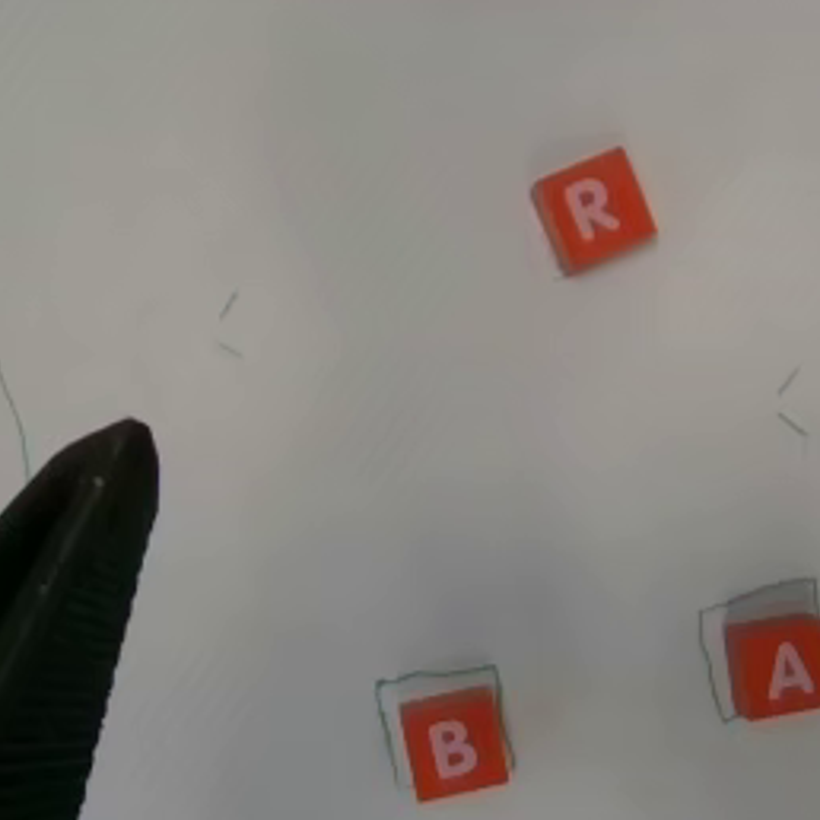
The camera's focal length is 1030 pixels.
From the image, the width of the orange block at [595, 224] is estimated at 3.1 centimetres.
